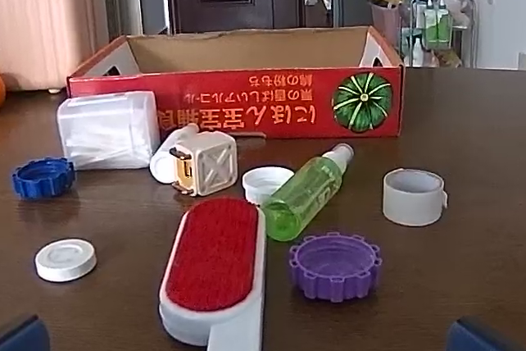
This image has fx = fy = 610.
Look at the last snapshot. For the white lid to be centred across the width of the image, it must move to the right.
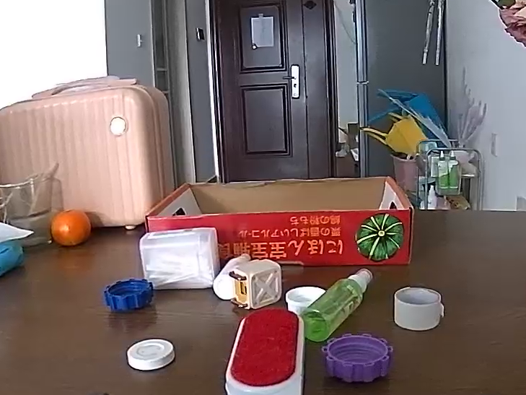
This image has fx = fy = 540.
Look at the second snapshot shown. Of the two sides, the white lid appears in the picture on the left.
